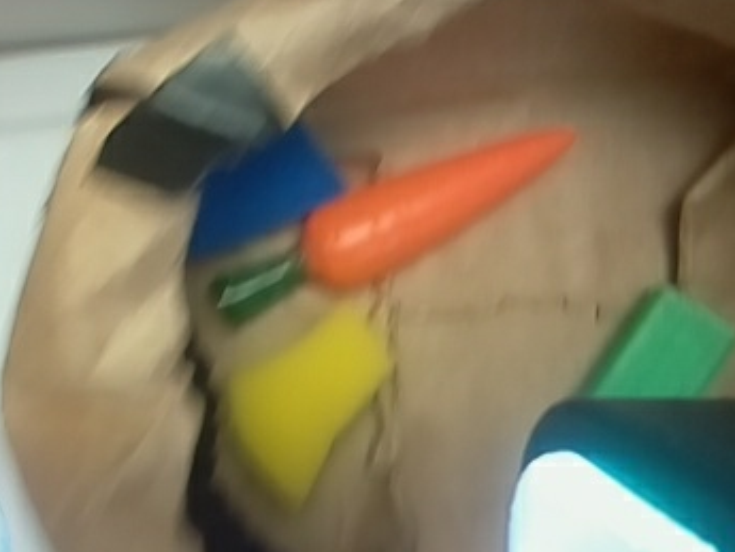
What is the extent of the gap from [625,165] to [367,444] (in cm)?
13.4

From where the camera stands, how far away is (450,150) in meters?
0.252

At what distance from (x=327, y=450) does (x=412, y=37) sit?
12.6 cm

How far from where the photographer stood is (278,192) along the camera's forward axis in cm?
22.5

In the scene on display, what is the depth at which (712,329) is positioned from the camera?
246mm

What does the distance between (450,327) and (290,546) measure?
0.091 meters

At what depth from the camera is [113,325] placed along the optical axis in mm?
135

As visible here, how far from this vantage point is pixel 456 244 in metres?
0.257

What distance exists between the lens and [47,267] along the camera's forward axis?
13.1cm

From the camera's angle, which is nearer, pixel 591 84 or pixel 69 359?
pixel 69 359

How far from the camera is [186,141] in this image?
13.4cm

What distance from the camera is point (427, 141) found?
25.1cm

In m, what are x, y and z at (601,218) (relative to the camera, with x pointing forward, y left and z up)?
(0.263, -0.083, 0.020)

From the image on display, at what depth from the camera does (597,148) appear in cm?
26.3

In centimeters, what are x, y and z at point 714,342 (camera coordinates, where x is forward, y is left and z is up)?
(24.6, -11.2, -2.1)

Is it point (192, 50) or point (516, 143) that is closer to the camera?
point (192, 50)

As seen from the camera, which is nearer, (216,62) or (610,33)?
(216,62)

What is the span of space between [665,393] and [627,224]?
0.059 meters

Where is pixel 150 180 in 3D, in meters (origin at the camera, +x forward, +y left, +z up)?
(0.132, 0.042, 0.018)

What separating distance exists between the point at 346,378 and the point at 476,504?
7.3 cm

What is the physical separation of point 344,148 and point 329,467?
0.353 feet
